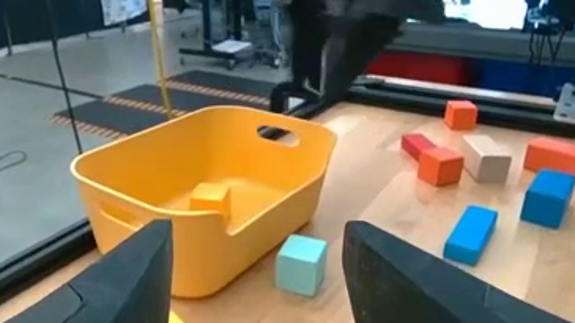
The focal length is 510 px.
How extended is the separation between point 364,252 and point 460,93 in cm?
78.4

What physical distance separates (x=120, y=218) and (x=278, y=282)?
0.126m

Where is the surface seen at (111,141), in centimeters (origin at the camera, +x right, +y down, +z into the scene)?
(-108.7, -12.6, 303.1)

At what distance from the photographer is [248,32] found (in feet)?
16.044

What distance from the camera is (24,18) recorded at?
5099 mm

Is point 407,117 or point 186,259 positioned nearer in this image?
point 186,259

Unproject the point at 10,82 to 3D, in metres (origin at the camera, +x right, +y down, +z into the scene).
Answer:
(-2.464, -0.705, 4.236)

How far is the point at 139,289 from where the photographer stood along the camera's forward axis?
2.89 inches

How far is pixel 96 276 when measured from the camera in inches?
2.94

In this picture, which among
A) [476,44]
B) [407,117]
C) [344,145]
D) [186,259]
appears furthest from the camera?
[476,44]

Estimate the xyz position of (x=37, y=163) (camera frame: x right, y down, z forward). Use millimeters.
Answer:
(-1426, 9, 2739)

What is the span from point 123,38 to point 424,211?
18.596 feet

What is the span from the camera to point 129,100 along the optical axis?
3759mm

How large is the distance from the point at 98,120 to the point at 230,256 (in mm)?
3274

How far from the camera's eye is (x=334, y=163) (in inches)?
23.37

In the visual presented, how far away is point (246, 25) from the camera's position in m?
4.886

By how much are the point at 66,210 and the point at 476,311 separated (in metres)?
2.426

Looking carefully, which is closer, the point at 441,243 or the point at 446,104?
the point at 441,243

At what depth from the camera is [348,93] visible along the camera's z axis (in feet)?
2.648

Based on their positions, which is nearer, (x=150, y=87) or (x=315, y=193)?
(x=315, y=193)

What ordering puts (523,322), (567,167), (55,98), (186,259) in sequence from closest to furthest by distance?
(523,322) < (186,259) < (567,167) < (55,98)

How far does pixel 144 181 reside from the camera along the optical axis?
44.3 centimetres
